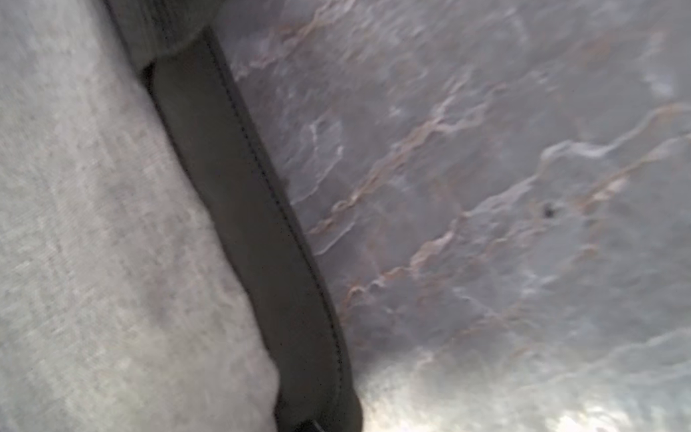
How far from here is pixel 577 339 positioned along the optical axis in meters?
0.110

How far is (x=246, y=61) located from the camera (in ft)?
0.371

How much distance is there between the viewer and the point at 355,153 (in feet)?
0.372

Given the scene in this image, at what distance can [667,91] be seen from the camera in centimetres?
10.3

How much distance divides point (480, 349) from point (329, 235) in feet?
0.150

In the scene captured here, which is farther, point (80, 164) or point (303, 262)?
point (303, 262)

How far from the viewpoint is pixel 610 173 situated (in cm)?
10.6

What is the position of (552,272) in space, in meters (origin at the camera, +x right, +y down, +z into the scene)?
(0.047, 0.013, 0.110)

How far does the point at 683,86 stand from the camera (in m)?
0.102

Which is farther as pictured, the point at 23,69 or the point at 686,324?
the point at 686,324

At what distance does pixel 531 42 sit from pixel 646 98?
0.083 ft

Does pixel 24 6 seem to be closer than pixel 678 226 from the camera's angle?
Yes

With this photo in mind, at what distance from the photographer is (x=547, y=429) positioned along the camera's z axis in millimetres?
114

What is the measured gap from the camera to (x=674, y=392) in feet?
0.356

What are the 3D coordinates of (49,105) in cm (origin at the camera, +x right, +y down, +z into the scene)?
(-5.8, -2.0, 8.2)

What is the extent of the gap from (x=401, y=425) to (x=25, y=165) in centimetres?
10.6

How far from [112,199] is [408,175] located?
69mm
